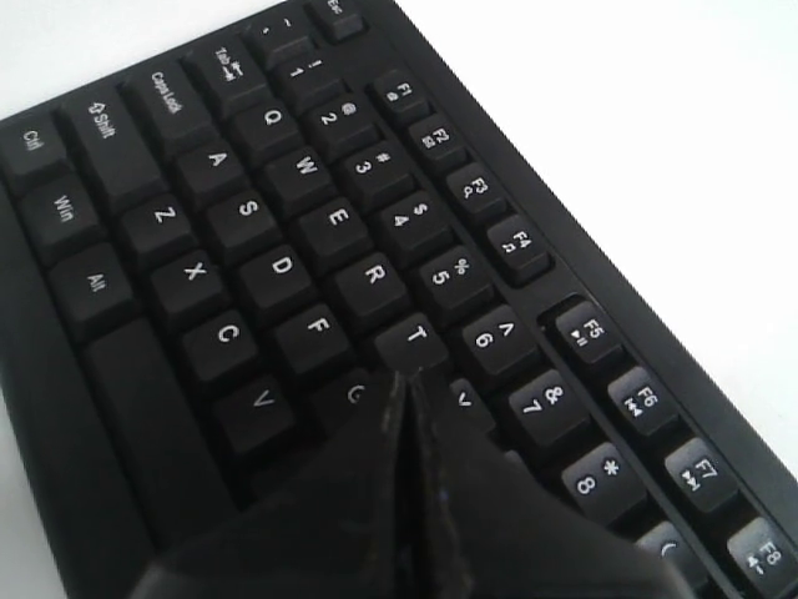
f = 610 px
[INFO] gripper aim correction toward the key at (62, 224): Left by 0.086 metres; up by 0.030 metres.
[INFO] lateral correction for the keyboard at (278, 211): Left by 0.032 metres.
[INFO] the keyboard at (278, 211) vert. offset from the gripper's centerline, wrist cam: Up by 0.032 metres.
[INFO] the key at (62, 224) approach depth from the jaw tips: 0.053 metres.
